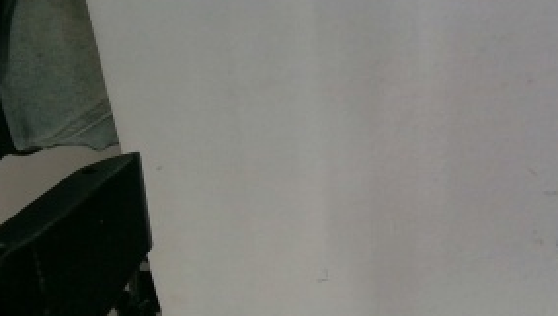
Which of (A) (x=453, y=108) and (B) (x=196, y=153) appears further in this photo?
(B) (x=196, y=153)

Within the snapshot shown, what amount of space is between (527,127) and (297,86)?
0.12 metres

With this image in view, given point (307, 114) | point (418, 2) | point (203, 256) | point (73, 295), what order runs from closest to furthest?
point (73, 295) → point (418, 2) → point (307, 114) → point (203, 256)

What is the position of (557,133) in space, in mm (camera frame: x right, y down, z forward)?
(136, -12, 196)

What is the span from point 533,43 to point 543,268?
118mm

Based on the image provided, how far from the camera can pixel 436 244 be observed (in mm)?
222

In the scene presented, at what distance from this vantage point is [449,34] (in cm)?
19.2

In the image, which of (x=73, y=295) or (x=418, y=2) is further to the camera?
(x=418, y=2)

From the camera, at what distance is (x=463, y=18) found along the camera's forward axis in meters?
0.19

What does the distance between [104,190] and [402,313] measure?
20.3 cm

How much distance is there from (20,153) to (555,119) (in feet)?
1.25

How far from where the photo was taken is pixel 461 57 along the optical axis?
0.636 ft

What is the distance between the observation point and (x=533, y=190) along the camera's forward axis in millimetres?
206

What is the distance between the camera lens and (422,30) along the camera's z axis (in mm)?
193

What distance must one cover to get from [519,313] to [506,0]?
166mm

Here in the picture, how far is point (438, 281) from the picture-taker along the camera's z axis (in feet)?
0.75

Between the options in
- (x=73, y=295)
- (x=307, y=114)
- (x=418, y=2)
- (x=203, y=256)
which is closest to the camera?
(x=73, y=295)

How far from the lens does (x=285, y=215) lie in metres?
0.23

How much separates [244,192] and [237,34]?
0.08 m

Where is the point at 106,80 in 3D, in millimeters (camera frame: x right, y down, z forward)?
(-88, -40, 225)

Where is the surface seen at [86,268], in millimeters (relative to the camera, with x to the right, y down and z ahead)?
(-32, 19, 75)

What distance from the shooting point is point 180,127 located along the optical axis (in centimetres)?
22.6
